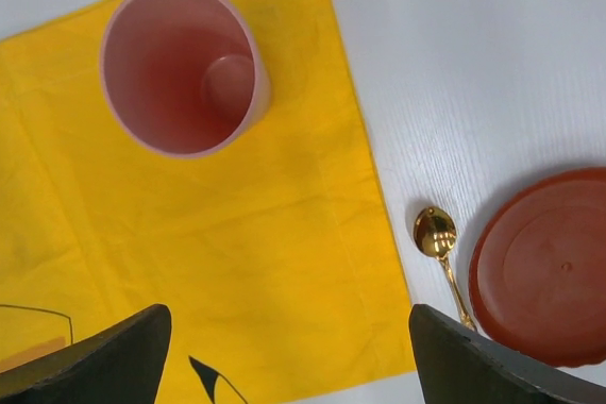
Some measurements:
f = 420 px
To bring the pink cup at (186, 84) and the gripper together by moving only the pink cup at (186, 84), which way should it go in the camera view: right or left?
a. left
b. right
b
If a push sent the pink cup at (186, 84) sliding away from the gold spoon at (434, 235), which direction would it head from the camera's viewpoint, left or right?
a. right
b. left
b
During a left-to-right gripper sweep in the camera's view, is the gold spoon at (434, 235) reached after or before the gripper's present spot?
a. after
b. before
a
